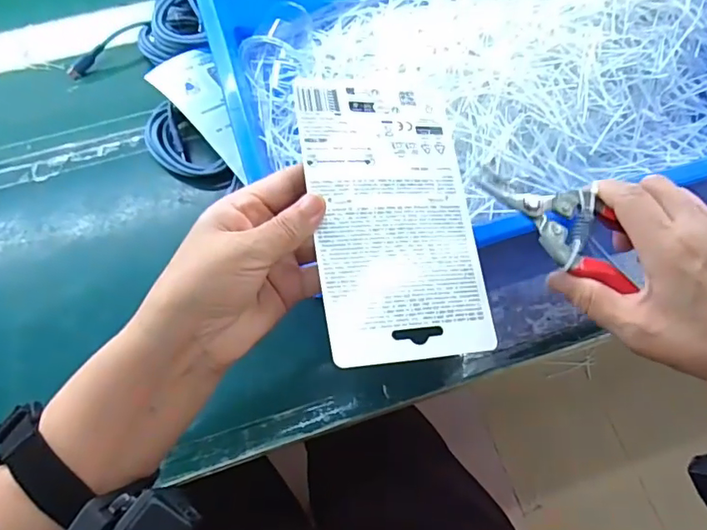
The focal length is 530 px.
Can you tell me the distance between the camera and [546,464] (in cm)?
105.3

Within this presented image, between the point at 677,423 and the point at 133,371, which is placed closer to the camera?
the point at 133,371

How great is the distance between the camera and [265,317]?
0.30 meters

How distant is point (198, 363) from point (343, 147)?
148 millimetres

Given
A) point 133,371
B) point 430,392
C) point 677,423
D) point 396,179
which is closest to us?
point 133,371

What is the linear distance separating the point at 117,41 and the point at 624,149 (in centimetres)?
46.4

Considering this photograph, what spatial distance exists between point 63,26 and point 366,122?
0.40 meters

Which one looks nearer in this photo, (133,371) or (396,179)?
(133,371)

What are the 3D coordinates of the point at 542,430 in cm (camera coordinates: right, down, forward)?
(38.5, 33.8, 106.9)

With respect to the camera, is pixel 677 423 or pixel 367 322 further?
pixel 677 423

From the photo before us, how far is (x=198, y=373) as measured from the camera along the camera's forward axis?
0.925 feet

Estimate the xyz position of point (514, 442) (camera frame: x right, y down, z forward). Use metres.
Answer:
(0.326, 0.357, 1.060)

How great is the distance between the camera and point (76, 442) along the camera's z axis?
0.27 meters

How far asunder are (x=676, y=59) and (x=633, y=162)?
94 millimetres

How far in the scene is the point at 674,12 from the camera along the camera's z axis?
1.403 feet

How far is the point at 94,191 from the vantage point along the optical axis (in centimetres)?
46.4

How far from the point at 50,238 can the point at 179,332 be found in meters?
0.24

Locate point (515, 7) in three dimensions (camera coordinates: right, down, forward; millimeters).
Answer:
(134, -213, 433)

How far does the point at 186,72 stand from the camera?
461 mm

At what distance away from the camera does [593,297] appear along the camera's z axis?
0.968 feet

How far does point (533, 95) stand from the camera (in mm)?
396

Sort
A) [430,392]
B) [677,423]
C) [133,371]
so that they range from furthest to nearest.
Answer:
[677,423], [430,392], [133,371]

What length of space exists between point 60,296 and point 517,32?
16.14 inches
